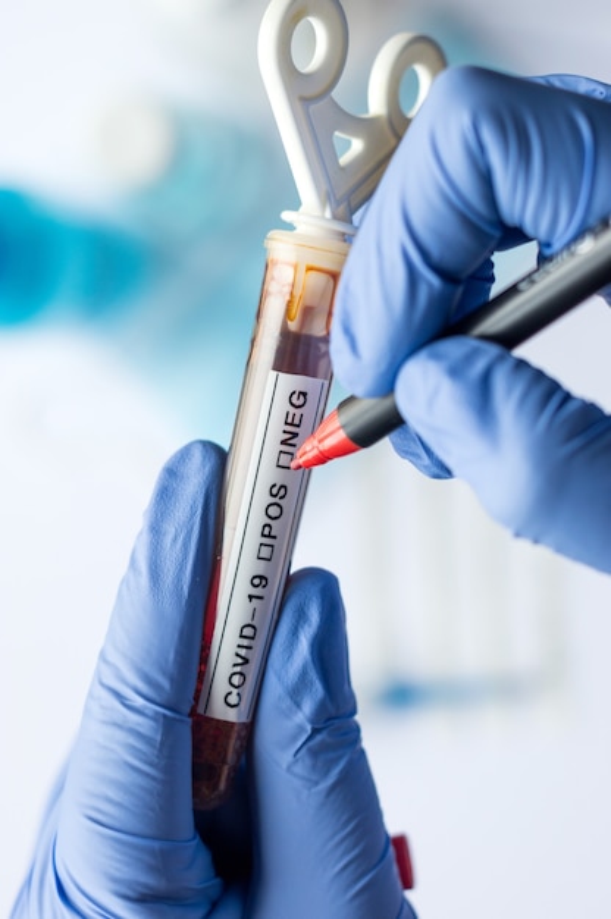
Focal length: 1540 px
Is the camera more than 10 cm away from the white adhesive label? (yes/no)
Yes
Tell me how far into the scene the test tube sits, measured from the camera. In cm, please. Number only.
24.6
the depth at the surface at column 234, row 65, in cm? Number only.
29.7
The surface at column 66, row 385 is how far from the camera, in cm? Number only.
30.8
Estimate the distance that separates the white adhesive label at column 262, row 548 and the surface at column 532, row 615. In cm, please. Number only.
11.6
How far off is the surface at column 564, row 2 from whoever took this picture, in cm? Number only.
31.0
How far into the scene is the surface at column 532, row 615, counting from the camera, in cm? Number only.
34.6
